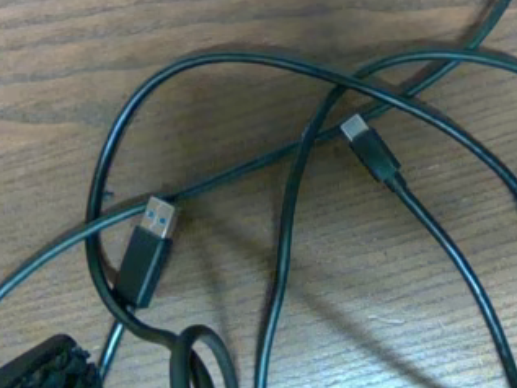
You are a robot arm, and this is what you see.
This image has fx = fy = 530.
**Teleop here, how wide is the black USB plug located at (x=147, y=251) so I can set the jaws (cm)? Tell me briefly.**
Somewhere near 1.5 centimeters.

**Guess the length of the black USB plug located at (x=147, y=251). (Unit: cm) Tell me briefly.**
Estimated 3.8 centimeters.

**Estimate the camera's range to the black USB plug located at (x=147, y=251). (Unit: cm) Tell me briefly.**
That's 18.8 centimeters.

